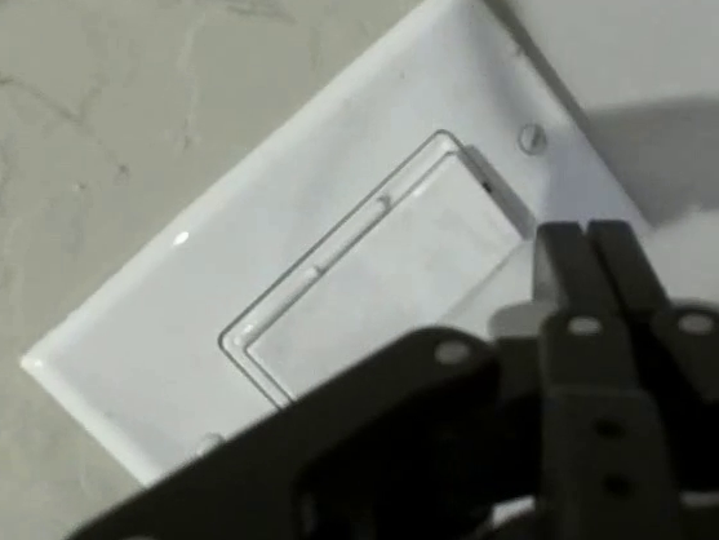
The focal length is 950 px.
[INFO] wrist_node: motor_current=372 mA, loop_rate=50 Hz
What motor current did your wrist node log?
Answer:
The logged motor current was 372 mA.
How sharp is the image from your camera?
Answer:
The image is somewhat soft and grainy, with fine detail a little blurred.
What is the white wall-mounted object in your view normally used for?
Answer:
It is normally used to turn lights on and off.
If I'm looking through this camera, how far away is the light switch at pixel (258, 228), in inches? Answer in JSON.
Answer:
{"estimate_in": 8.1}
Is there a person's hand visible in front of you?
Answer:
No, there isn't.
